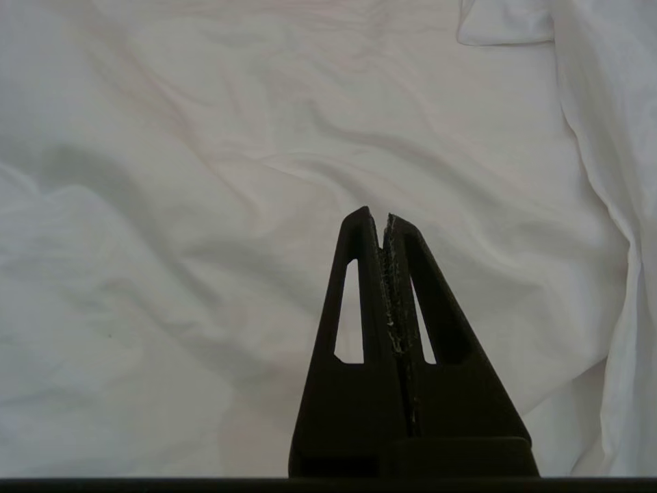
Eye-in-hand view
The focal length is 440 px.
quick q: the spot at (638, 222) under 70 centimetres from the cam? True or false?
true

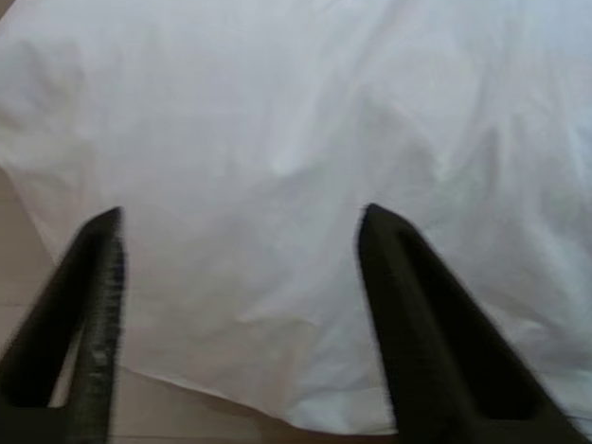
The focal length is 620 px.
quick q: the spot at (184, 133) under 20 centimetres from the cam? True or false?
false

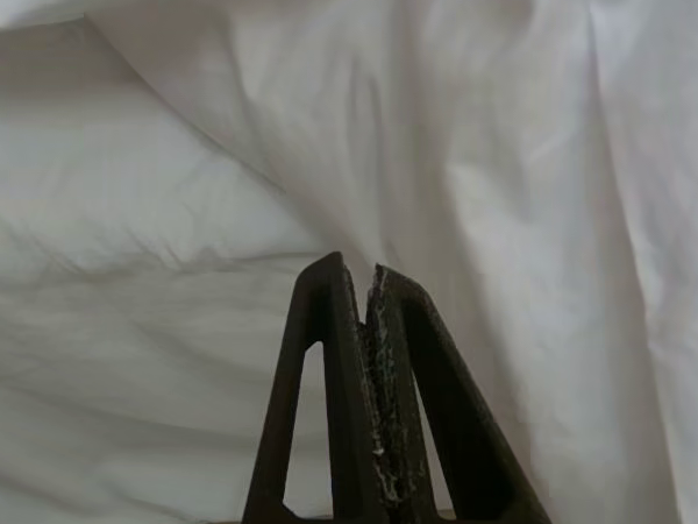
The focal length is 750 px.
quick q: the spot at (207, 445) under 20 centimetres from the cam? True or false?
false

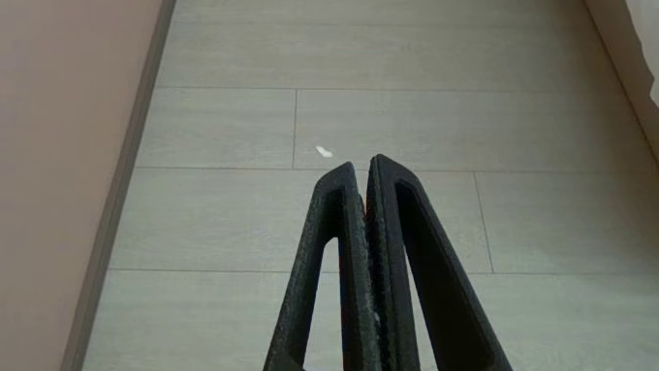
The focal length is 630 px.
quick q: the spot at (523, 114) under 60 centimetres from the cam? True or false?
false

